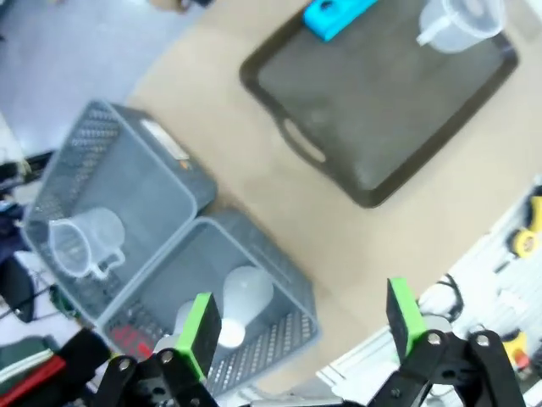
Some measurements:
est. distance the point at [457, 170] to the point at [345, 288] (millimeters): 269
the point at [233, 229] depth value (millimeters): 394
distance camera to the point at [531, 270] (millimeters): 564
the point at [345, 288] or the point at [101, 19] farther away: point at [101, 19]
